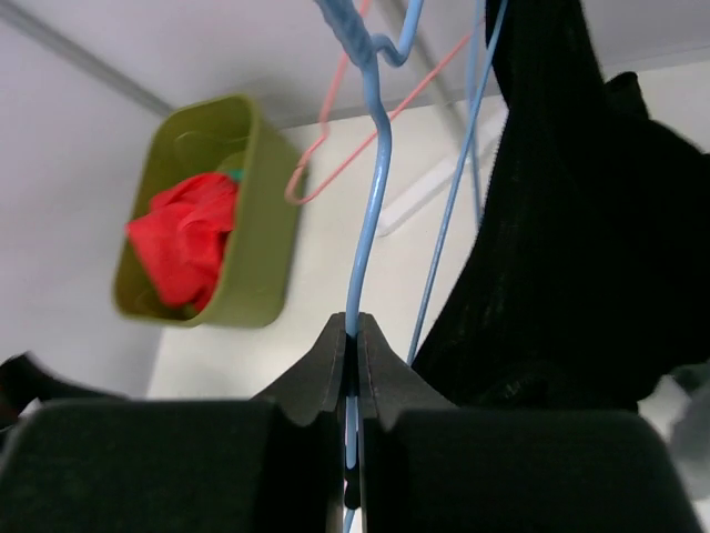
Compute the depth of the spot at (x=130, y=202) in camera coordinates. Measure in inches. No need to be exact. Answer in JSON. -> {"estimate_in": 35}
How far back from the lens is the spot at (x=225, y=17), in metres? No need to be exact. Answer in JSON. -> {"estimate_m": 0.64}
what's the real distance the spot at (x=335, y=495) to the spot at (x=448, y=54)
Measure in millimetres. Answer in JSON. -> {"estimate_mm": 679}
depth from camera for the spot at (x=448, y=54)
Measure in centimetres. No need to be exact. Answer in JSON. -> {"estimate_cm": 63}
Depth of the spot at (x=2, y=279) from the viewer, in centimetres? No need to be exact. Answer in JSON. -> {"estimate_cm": 71}
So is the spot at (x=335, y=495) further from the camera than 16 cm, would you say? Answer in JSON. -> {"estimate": false}
